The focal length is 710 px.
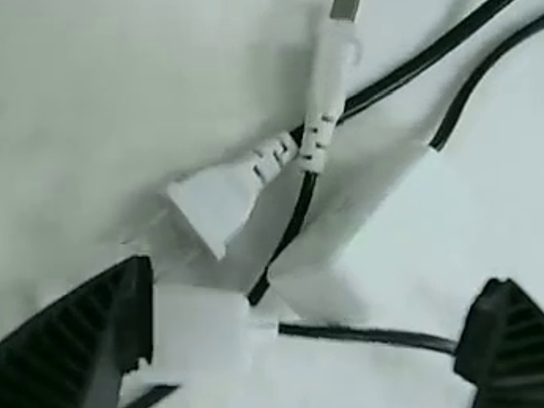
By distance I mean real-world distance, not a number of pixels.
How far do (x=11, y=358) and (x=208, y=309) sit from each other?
0.068 meters

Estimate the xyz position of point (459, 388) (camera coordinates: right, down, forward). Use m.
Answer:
(0.053, 0.052, 0.209)

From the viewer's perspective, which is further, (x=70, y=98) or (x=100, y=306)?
(x=70, y=98)

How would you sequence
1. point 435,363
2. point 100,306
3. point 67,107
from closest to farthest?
point 100,306 → point 67,107 → point 435,363

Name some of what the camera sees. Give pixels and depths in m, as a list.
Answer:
- white two-prong plug [215,210]: 0.182 m

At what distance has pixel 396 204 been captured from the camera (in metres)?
0.179

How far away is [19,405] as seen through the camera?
9.2 centimetres

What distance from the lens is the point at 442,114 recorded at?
218 mm

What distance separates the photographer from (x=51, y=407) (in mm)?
93

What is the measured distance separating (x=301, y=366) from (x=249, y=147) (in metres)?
0.062

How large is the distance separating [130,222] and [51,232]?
0.021 metres

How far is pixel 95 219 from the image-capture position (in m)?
0.184

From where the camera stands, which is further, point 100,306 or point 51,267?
point 51,267

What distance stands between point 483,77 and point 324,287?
0.299 feet

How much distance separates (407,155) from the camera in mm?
198

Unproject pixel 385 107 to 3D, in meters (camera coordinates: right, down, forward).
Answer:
(0.033, -0.028, 0.213)

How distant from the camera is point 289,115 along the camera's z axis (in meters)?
0.204

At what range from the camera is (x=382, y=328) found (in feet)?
0.635
